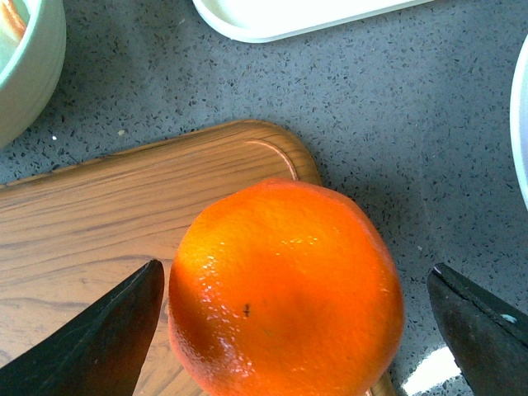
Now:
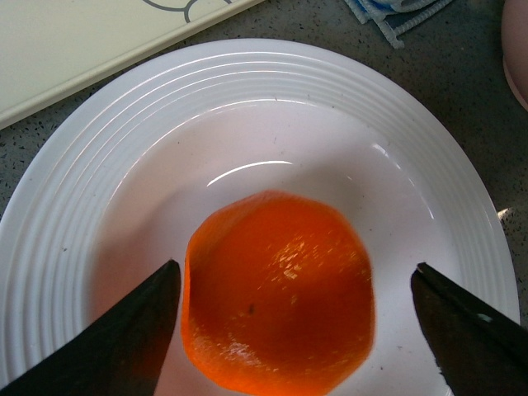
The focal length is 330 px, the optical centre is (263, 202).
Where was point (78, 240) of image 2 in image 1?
out of view
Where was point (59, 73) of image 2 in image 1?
out of view
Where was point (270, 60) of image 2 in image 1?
out of view
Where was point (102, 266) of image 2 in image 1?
out of view
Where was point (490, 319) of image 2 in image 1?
on the gripper
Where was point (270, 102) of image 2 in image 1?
out of view
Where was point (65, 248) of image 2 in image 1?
out of view
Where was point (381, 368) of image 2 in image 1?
out of view
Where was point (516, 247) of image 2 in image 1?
out of view
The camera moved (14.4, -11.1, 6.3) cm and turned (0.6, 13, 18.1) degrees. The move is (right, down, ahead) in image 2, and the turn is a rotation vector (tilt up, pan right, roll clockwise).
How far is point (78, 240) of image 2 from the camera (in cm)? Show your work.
Match in image 1: out of view, so can't triangulate
Depth by eye ≈ 11.8 cm
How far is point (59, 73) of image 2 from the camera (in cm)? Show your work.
Match in image 1: out of view, so can't triangulate
Depth by eye ≈ 15.8 cm
